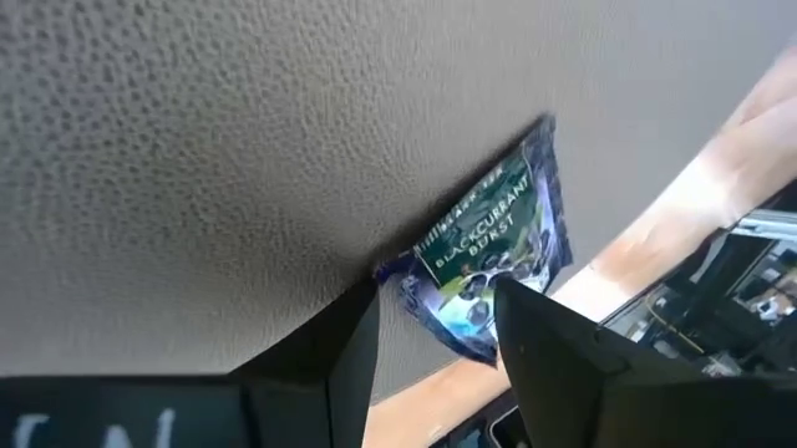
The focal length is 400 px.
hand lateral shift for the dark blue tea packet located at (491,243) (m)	right 0.016
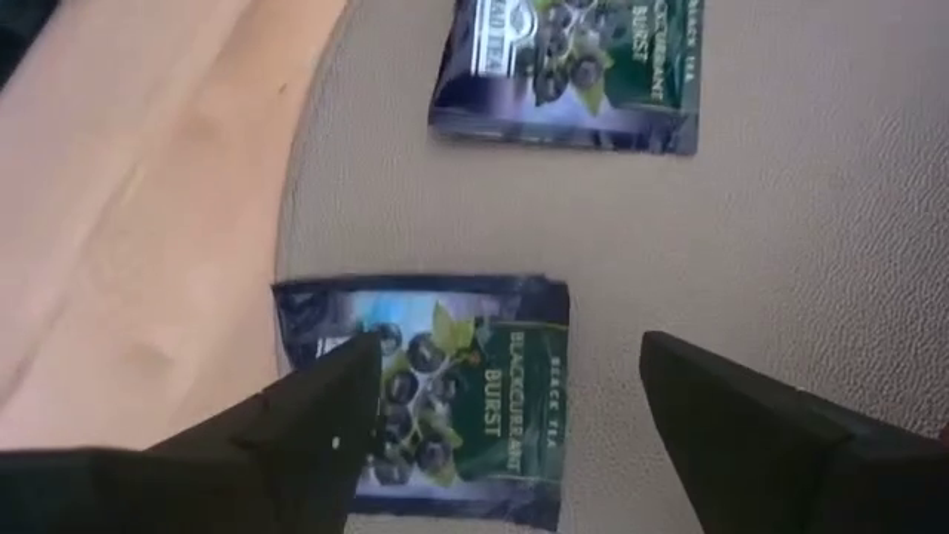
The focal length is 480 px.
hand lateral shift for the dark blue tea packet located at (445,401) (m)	left 0.017
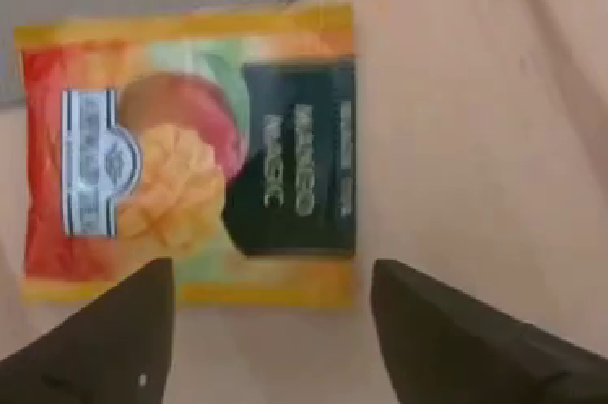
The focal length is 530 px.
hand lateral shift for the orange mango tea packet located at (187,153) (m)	left 0.020
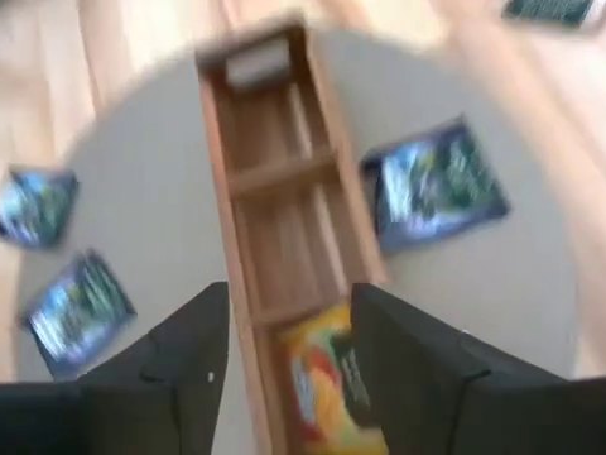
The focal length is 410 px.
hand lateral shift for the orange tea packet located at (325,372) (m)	right 0.023
